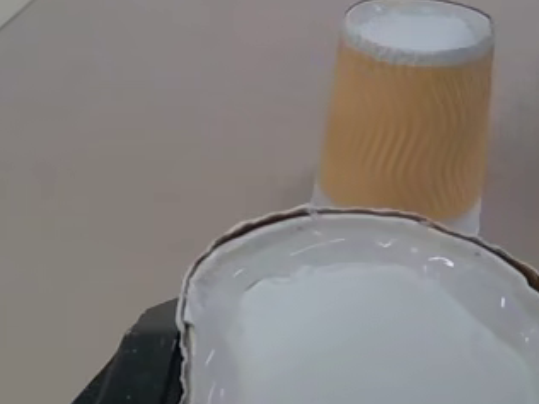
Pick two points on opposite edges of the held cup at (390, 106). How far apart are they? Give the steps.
Physical span: about 5.1 cm
Endpoints: (329, 98), (486, 121)
Span in the image = sqrt((486 - 329)^2 + (121 - 98)^2) = 159 px
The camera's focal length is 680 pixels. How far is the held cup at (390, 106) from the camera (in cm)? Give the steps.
Depth = focal length * physical span / span in the image = 680 * 5.1 / 159 = 21.8 cm
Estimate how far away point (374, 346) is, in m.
0.075
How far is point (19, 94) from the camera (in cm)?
33.1
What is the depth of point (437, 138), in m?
0.205
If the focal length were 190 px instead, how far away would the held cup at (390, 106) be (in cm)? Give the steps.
Depth = focal length * physical span / span in the image = 190 * 5.1 / 159 = 6.1 cm
